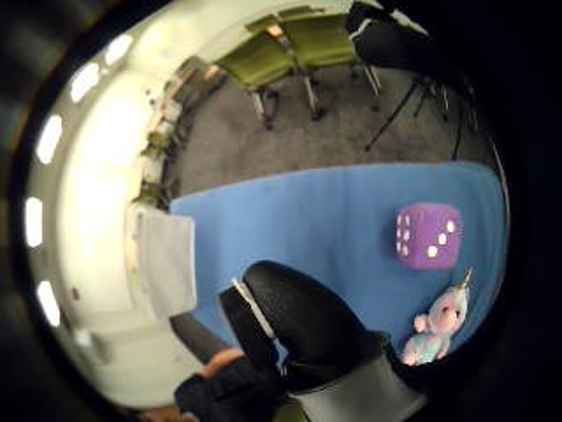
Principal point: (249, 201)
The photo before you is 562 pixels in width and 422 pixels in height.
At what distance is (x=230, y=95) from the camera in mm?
1880

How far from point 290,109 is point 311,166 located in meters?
0.670

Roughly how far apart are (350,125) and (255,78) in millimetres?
856

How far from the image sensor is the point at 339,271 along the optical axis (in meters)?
0.177

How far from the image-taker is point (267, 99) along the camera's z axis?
4.486ft

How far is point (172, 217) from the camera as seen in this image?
14.98 inches

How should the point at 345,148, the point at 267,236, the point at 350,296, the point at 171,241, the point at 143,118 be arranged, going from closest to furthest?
1. the point at 350,296
2. the point at 267,236
3. the point at 171,241
4. the point at 345,148
5. the point at 143,118

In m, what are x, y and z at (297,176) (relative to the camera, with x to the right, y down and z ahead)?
(0.092, -0.048, 0.249)

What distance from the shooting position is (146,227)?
0.322 metres

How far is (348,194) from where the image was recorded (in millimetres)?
191

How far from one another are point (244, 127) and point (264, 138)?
377 mm

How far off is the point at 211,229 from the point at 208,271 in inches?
4.85

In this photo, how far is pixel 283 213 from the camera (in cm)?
25.3

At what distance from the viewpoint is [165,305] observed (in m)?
0.306

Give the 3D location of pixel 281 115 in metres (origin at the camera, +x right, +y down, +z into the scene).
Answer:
(0.327, -0.881, 1.215)

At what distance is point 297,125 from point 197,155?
1.568 m

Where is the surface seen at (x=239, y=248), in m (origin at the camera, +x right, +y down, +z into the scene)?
(-0.022, 0.106, 0.298)

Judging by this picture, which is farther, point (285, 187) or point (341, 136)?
point (341, 136)

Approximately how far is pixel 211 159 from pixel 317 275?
1.843 meters

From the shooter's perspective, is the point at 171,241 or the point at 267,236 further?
the point at 171,241

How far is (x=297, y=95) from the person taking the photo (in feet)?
3.716

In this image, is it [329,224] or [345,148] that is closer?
[329,224]

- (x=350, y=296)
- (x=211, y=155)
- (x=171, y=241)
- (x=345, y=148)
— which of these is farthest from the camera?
(x=211, y=155)
